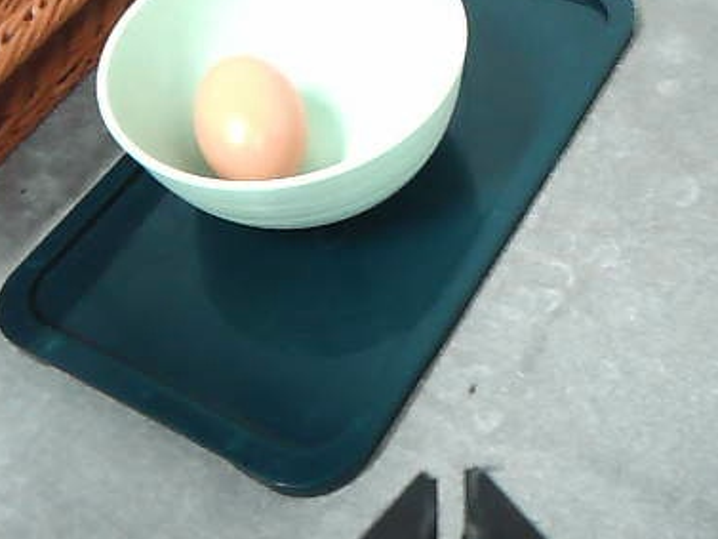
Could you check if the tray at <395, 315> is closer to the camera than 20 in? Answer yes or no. yes
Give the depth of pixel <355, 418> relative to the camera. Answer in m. 0.294 m
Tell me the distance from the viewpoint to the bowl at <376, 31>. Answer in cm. 34.5 cm
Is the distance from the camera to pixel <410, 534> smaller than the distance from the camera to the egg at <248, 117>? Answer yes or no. yes
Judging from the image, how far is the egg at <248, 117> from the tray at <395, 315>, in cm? 9.0 cm
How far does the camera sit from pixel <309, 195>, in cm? 28.0 cm
